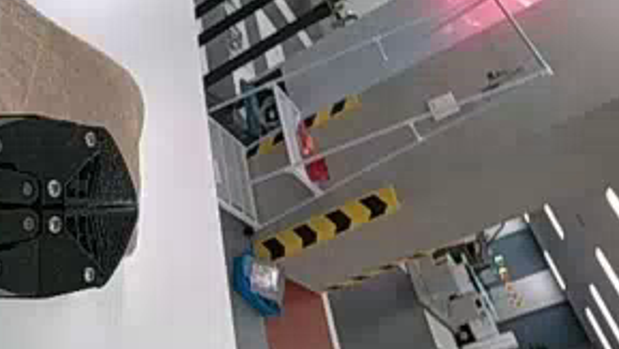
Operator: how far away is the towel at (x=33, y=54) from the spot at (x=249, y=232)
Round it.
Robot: Approximately 2.1 metres
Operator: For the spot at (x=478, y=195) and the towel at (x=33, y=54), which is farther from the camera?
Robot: The spot at (x=478, y=195)
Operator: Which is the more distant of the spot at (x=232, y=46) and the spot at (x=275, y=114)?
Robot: The spot at (x=232, y=46)
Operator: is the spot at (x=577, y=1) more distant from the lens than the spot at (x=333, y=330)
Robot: No
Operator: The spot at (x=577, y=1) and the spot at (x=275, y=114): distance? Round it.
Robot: Approximately 1.6 metres
